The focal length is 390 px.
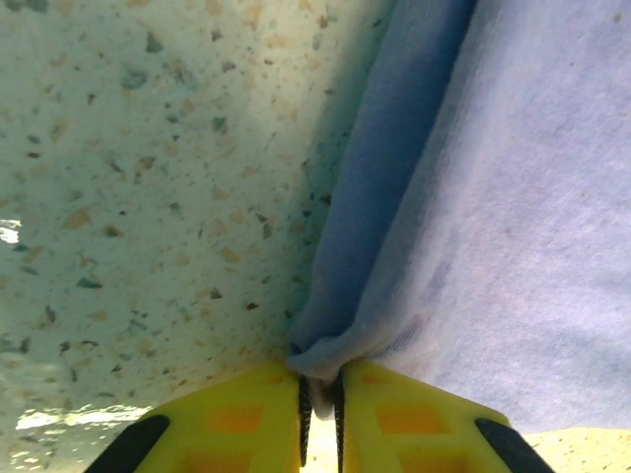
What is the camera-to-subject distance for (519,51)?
0.073 metres

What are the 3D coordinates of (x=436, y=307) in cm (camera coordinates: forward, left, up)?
(9.7, -3.1, -1.8)

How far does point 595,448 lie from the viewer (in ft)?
0.540

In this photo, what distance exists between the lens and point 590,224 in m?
0.105

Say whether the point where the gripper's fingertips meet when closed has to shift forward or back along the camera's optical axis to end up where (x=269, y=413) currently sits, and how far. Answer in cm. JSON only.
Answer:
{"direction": "back", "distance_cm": 2.9}

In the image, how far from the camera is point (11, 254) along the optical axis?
0.063 m

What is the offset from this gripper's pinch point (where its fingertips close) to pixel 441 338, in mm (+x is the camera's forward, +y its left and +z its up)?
(10, -33, 7)

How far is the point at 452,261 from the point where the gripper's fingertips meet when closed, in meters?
0.043

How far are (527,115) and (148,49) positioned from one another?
0.259ft

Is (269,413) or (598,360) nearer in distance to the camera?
(269,413)

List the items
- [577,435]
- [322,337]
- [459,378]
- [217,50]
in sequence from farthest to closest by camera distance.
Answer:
[577,435] → [459,378] → [322,337] → [217,50]

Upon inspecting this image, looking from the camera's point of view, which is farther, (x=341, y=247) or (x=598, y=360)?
(x=598, y=360)

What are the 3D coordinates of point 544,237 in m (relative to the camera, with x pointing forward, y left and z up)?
(0.102, -0.062, -0.001)

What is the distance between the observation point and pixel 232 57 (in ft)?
0.209

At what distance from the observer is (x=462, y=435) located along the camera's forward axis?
0.058 m

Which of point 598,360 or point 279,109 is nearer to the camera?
point 279,109

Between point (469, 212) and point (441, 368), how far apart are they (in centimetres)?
4.7

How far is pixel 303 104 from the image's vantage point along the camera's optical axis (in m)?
0.070

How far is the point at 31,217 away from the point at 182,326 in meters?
0.033

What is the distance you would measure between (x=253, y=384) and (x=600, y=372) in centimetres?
13.0

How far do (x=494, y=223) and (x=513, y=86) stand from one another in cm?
3.2

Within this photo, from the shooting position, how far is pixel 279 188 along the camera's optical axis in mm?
75

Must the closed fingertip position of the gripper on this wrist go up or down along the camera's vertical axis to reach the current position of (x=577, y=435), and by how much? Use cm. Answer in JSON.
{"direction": "down", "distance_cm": 4.7}

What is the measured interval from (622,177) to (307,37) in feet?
0.305

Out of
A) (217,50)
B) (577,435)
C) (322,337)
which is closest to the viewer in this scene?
(217,50)

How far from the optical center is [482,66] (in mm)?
71

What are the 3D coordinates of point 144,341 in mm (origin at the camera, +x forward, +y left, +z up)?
(77, 34, -21)
